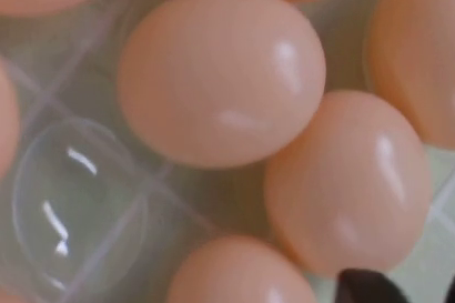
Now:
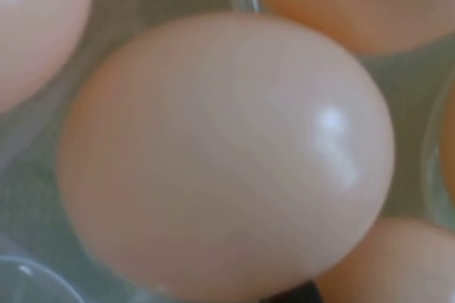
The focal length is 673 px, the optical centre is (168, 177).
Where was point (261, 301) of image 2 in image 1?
on the gripper
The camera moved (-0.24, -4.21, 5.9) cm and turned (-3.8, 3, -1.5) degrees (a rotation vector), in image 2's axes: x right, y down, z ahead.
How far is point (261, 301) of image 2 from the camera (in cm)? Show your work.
Match in image 1: it moves with the camera, so can't triangulate
Depth ≈ 10.8 cm
